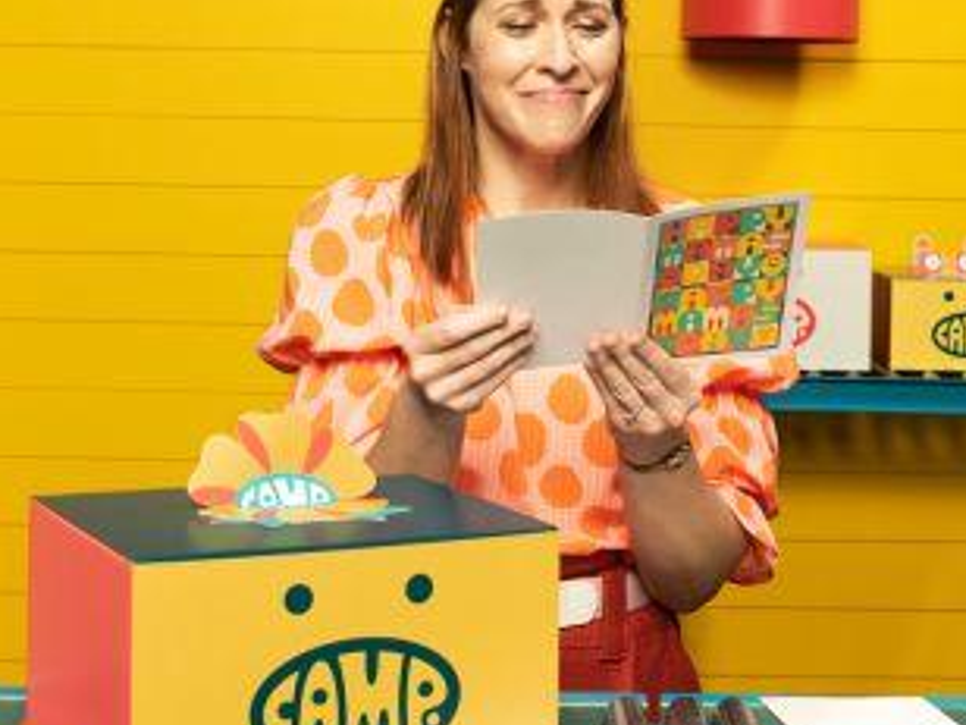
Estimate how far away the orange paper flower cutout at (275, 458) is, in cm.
137.1
